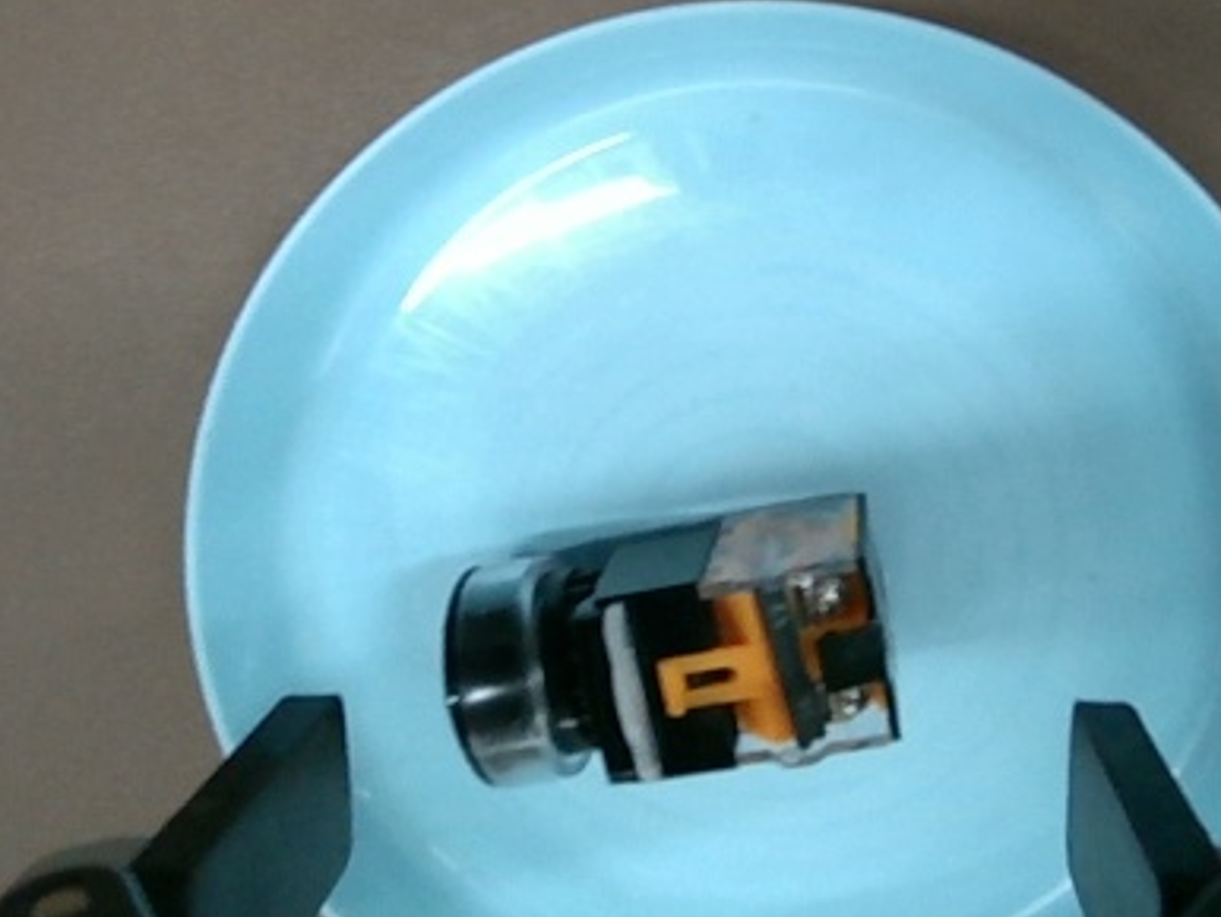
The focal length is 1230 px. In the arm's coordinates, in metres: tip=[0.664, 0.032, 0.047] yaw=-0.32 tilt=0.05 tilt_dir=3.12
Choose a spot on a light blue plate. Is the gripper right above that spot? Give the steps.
Light blue plate: at (694, 260)
Where the gripper would land: (718, 722)
Error right in the image: about -0.005 m
Error up in the image: about 0.066 m
Image right, in the arm's axes = (cos(yaw), sin(yaw)) = (cos(-0.32), sin(-0.32)) = (0.949, -0.315)
Image up, in the arm's axes = (-sin(yaw), cos(yaw)) = (0.315, 0.949)
Move = error right * image right + error up * image up = -0.005 * (0.949, -0.315) + 0.066 * (0.315, 0.949) = (0.016, 0.064) m
New position = tip + move = (0.664, 0.032) + (0.016, 0.064) = (0.680, 0.096) m
Length of the move = sqrt(0.016^2 + 0.064^2) = 0.066 m
Lined up (within 0.02 m)? 0.066 >= 0.02, so no
